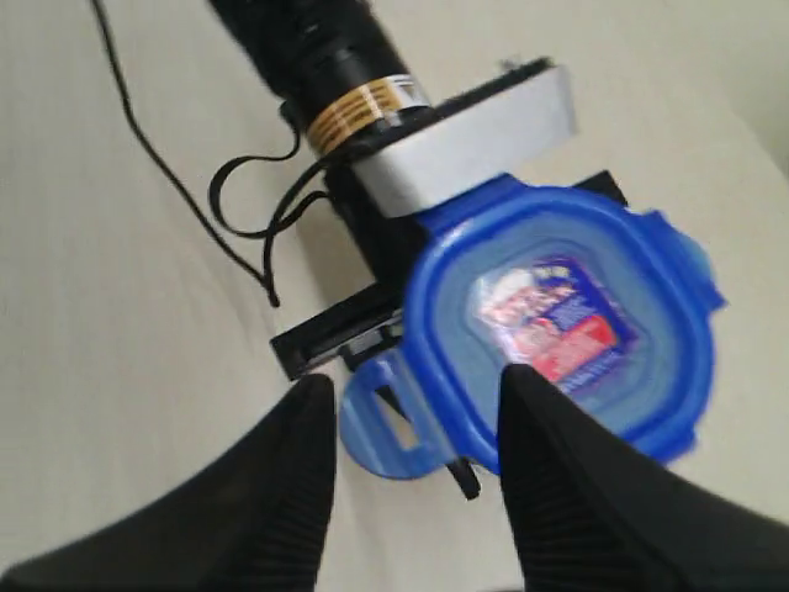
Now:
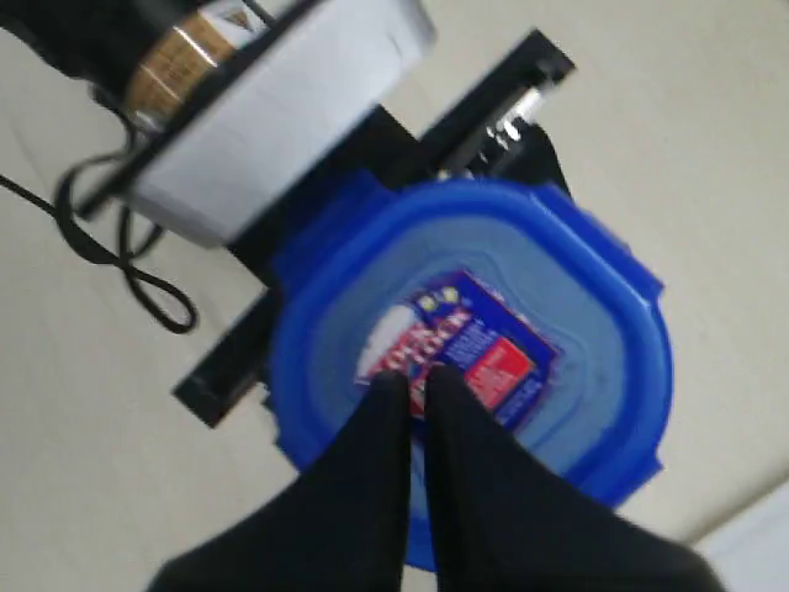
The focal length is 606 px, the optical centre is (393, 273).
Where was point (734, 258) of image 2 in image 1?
[724, 375]
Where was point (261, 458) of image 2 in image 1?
hidden
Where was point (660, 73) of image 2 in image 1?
[690, 219]
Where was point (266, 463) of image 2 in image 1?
hidden
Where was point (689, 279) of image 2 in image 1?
hidden
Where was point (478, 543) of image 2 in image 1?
on the gripper
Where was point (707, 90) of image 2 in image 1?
[724, 242]
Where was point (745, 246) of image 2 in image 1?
[735, 368]
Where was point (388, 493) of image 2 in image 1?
on the gripper
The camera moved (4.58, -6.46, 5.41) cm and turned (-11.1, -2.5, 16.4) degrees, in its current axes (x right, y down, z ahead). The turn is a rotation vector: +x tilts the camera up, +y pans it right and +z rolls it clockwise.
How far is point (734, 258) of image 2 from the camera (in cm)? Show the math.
In image 1: (724, 375)
Lens distortion: small
Corrected for the turn = (724, 375) rotated by (11.1, 2.5, -16.4) degrees = (758, 156)
Shift in y = 156 - 258 = -102 px
Pixels from centre = 156 - 273 = -117 px
Depth = (focal length * move down - pixels from centre * move ahead) / shift = (606 * (-6.46) - (-117) * 5.41) / (-102) = (-3914.76 - (-632.97)) / (-102) = -3281.79 / (-102) = 32.2 cm
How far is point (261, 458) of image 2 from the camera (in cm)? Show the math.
In image 1: hidden, so can't triangulate
Depth by eye ≈ 31.4 cm
